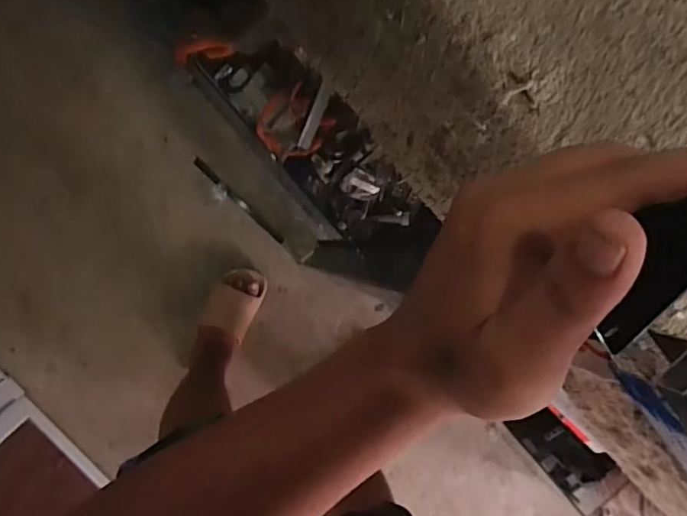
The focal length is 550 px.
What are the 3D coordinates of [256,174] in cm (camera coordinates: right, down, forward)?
(-18.8, -17.7, 116.8)

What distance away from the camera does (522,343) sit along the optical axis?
0.173m

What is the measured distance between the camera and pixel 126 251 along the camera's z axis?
114.5 centimetres

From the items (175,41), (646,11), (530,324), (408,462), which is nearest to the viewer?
(530,324)

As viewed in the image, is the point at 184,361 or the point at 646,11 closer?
the point at 646,11

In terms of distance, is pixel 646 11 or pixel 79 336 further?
pixel 79 336

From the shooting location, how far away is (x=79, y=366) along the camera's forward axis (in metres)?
1.122

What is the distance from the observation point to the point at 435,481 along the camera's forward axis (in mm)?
1252

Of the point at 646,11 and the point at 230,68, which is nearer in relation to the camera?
the point at 646,11

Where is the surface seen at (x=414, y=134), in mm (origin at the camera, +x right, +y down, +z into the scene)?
(78, -136, 615)

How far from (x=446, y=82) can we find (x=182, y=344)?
0.859 meters

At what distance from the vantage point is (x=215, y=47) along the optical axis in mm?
967

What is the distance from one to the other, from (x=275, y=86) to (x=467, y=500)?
1.011m

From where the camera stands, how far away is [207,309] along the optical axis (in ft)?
3.703

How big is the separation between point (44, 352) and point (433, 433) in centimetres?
87.2

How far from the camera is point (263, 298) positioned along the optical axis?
1.152 m

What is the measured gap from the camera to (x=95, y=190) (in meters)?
1.142

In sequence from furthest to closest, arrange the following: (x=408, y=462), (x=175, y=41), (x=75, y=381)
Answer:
(x=408, y=462) > (x=75, y=381) > (x=175, y=41)

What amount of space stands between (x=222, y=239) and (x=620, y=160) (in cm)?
101.8

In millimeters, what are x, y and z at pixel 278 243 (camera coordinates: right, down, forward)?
(-141, -30, 1173)

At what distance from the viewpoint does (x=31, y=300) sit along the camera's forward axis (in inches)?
44.52

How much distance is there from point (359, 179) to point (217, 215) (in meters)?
0.314

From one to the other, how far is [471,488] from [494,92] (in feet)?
3.596
